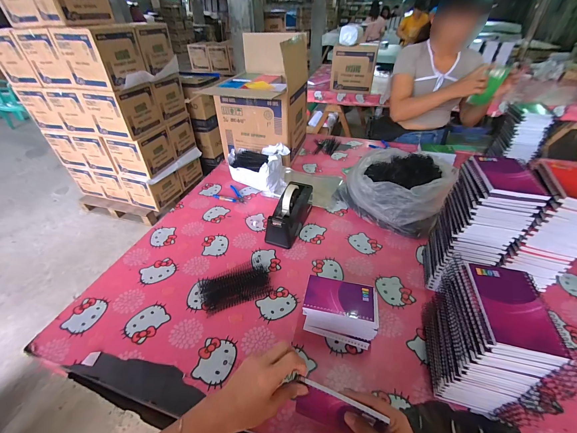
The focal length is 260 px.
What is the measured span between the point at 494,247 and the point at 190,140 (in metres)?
2.41

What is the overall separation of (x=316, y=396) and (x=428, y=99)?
113.6 cm

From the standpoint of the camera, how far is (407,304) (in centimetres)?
58.0

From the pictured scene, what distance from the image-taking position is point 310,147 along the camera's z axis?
1227 millimetres

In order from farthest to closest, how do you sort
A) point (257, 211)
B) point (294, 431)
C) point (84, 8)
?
point (84, 8) → point (257, 211) → point (294, 431)

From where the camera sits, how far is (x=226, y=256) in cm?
69.4

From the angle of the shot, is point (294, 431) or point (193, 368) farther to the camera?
point (193, 368)

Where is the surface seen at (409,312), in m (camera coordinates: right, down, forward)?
(0.265, 0.211, 0.565)

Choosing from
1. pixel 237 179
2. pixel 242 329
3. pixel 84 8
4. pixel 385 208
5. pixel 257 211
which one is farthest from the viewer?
pixel 84 8

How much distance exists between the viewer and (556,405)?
432mm

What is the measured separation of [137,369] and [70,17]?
88.36 inches

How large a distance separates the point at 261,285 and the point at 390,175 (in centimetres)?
49.0

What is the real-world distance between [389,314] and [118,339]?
567 millimetres

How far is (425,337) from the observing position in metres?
0.52

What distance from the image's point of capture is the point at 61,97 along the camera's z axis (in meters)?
1.78

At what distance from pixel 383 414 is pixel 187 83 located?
260.5cm

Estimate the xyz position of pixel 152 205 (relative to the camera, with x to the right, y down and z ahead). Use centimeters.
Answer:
(-113.3, -9.3, 214.3)

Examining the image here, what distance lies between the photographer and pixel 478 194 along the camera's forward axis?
442 mm

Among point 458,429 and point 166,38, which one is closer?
point 458,429

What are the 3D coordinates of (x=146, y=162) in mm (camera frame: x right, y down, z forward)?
(-1066, -409, 1936)

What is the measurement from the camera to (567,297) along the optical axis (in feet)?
1.96

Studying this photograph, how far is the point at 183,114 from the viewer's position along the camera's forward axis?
2238 mm

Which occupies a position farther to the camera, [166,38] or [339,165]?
[166,38]
